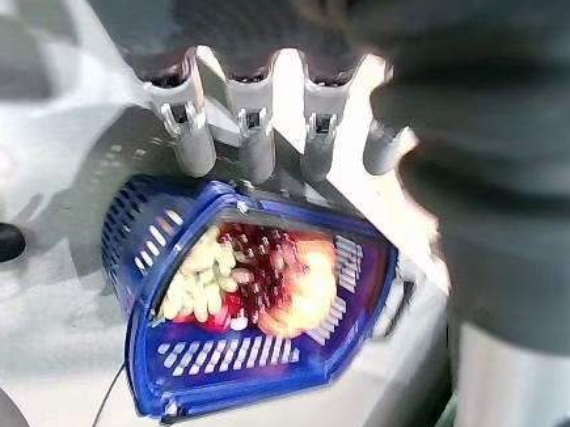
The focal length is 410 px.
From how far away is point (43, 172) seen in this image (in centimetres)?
62.4

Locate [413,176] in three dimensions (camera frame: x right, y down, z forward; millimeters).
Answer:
(20, -6, 66)

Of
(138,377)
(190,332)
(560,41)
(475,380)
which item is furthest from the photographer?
(190,332)

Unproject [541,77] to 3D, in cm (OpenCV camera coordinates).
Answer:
(2.7, -1.4, 4.6)

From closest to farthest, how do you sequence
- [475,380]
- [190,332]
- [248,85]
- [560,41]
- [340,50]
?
[560,41]
[475,380]
[340,50]
[248,85]
[190,332]

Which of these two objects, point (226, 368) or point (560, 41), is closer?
point (560, 41)

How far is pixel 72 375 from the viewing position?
775 mm

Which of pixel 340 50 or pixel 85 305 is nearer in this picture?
pixel 340 50

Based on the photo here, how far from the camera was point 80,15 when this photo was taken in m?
0.592

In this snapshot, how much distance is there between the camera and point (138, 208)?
1.847 ft

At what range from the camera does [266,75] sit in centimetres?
13.8

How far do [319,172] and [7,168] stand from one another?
577 millimetres

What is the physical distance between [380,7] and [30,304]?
77.8 centimetres

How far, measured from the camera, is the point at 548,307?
0.056 metres

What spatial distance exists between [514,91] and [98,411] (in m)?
1.018

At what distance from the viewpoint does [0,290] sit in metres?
0.642

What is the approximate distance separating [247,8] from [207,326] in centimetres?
61.3

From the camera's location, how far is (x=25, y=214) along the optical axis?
62.8 centimetres

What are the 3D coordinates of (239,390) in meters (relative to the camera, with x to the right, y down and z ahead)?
(-0.067, 0.256, 0.565)

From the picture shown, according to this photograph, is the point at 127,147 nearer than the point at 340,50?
No

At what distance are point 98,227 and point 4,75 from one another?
0.805ft

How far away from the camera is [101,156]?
0.659 meters

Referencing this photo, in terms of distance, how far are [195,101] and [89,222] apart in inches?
24.08
